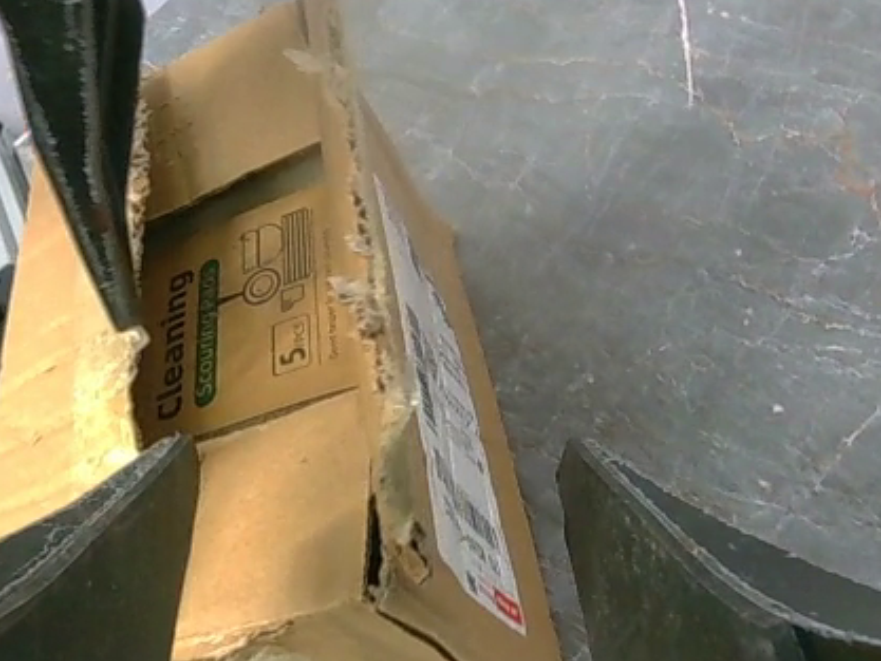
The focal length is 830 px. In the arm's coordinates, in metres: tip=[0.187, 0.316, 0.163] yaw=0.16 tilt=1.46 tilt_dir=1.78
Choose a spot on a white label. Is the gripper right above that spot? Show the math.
White label: at (472, 545)
Where the gripper would land: (597, 638)
Error right in the picture ≈ -0.009 m
Error up in the picture ≈ 0.006 m
Picture right, in the arm's axes = (cos(yaw), sin(yaw)) = (cos(0.16), sin(0.16)) = (0.987, 0.159)
Picture up, in the arm's axes = (-sin(yaw), cos(yaw)) = (-0.159, 0.987)
Move = error right * picture right + error up * picture up = -0.009 * (0.987, 0.159) + 0.006 * (-0.159, 0.987) = (-0.010, 0.004) m
New position = tip + move = (0.187, 0.316) + (-0.010, 0.004) = (0.177, 0.320) m
Distance to move = sqrt((-0.010)^2 + 0.004^2) = 0.011 m
Lined up (within 0.02 m)? 0.011 < 0.02, so yes
